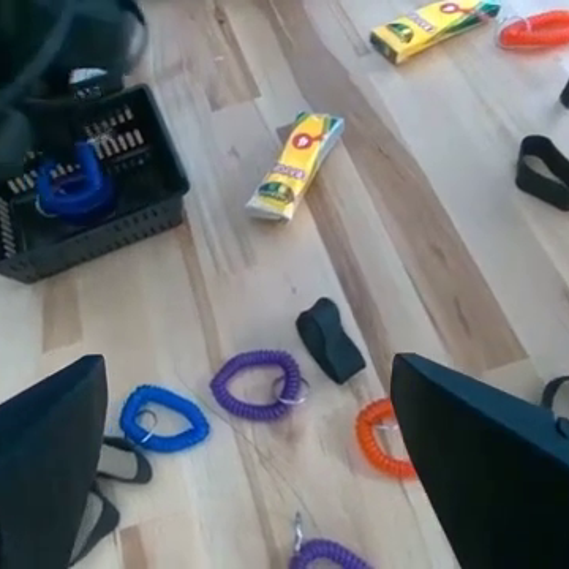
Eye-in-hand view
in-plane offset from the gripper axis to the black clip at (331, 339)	60 millimetres right, 81 millimetres down
